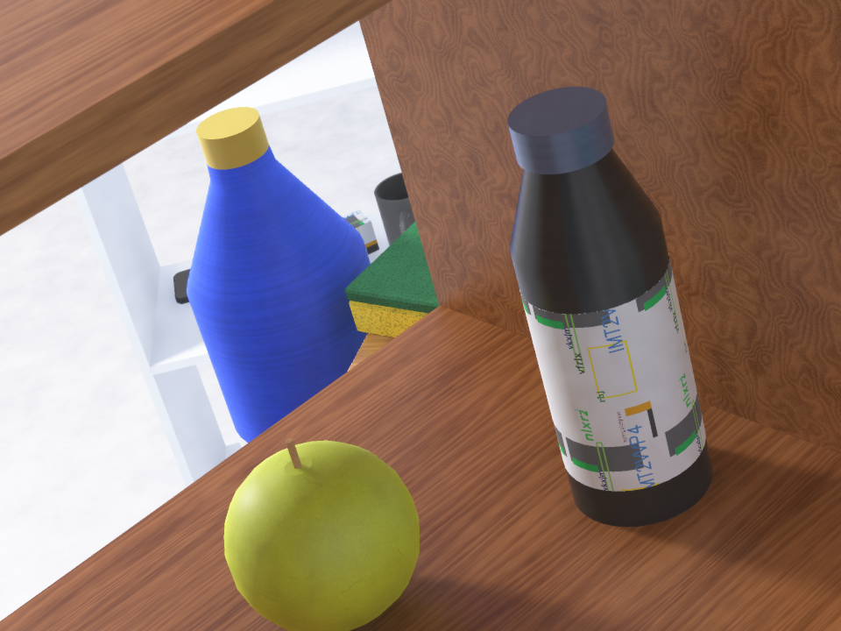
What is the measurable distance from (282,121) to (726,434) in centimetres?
290.1

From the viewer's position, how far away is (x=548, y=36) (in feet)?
2.109

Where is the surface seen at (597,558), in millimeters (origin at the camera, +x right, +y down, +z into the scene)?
(57, 78, 631)

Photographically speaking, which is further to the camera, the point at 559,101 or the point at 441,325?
the point at 441,325

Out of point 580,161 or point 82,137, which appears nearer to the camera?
point 82,137

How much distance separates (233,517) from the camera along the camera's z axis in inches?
24.21

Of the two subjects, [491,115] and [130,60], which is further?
[491,115]

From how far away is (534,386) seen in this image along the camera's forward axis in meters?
0.720

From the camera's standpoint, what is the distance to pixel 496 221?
0.723 meters

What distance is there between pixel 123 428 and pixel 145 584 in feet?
7.029

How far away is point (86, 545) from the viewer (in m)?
2.577

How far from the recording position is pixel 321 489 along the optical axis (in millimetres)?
603

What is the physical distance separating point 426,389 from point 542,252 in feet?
0.509

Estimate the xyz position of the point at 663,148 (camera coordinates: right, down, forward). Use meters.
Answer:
(0.078, -0.053, 0.630)

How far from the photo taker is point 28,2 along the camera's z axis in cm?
40.6

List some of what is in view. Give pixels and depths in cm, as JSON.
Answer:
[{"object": "bottle", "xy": [604, 316], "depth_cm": 59.6}]

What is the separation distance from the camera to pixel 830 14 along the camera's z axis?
1.791 feet

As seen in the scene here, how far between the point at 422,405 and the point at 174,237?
100.72 inches
